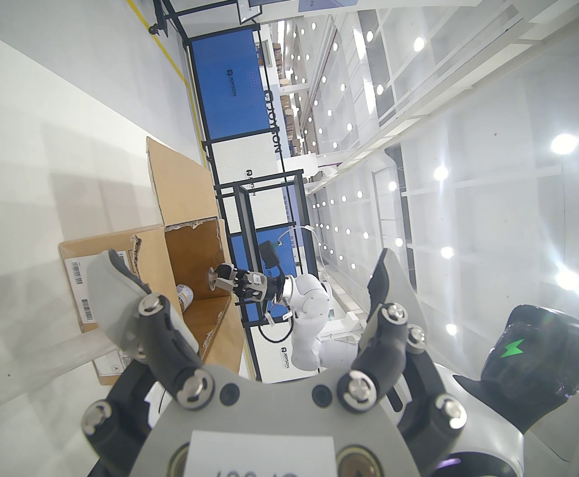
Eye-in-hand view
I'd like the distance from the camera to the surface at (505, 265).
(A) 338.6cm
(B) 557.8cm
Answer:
A
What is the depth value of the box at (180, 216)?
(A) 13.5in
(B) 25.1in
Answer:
A
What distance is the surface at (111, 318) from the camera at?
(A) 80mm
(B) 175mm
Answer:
A
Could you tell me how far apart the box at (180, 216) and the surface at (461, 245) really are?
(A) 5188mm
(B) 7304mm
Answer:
A
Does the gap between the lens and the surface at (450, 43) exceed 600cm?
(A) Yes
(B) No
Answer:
B
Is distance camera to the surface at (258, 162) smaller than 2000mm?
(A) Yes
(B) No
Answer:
B
